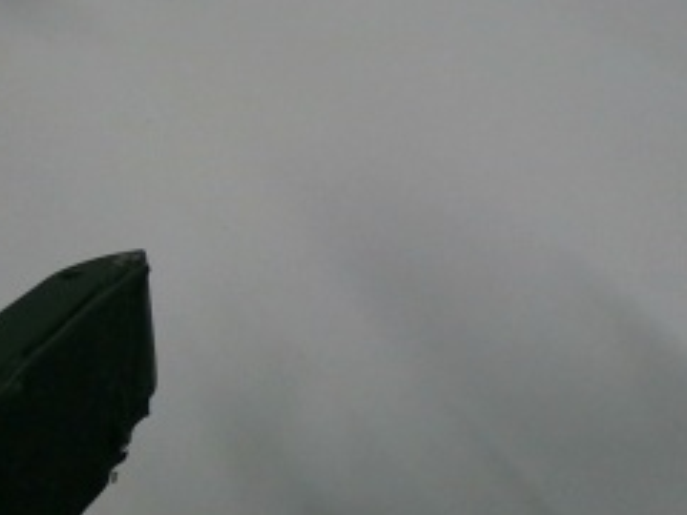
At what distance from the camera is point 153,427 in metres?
0.143

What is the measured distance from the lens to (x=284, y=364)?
15.0 cm

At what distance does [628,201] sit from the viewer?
0.175m

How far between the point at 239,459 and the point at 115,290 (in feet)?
0.239

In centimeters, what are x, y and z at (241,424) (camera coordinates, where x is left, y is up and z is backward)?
(2.2, -3.7, -14.2)

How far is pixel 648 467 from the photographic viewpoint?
0.430 ft

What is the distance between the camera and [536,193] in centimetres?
17.9

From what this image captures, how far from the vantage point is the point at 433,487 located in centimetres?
13.2

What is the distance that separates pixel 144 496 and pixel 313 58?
0.152m

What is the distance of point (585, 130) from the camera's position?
19.3 cm

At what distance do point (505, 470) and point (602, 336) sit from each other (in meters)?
0.043

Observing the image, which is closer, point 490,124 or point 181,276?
point 181,276

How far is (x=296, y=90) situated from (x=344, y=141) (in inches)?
1.22

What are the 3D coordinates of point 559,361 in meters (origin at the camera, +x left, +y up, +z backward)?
(-0.052, -0.025, -0.147)

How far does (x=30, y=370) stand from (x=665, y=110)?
0.202 metres

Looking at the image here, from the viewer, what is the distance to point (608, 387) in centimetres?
14.2

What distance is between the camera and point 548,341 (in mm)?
150

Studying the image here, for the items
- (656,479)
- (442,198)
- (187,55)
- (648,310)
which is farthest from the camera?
(187,55)

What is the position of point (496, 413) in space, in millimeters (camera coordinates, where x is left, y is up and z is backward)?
(-35, -35, -140)

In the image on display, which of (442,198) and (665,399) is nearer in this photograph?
(665,399)

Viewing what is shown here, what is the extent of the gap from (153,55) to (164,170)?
2.37 inches

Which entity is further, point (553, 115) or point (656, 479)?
point (553, 115)

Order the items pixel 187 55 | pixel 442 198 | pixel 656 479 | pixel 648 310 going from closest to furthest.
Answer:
1. pixel 656 479
2. pixel 648 310
3. pixel 442 198
4. pixel 187 55
